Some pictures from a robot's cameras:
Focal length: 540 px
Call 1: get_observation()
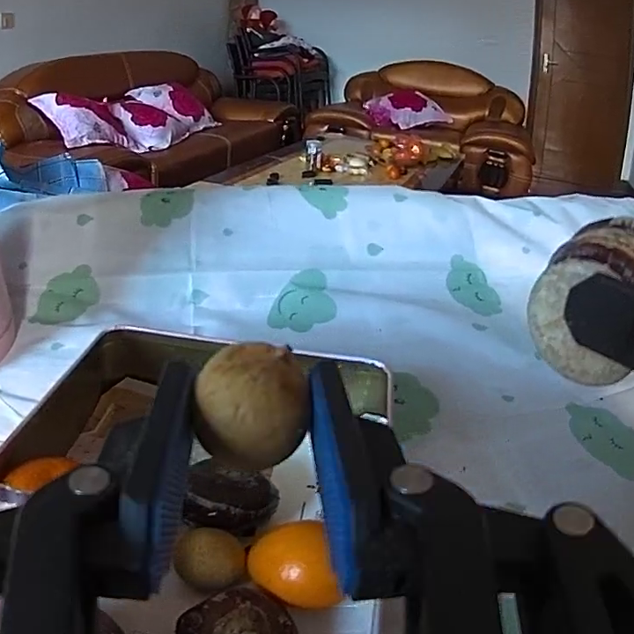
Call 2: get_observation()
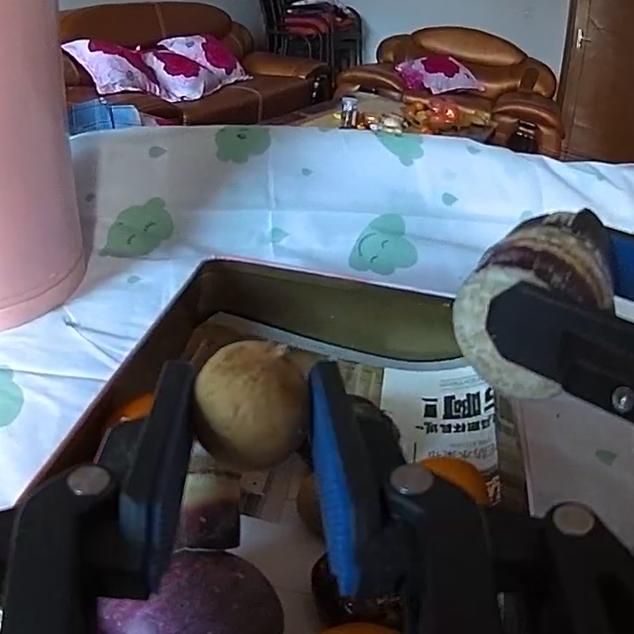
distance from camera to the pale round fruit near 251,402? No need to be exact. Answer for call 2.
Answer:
About 10 cm
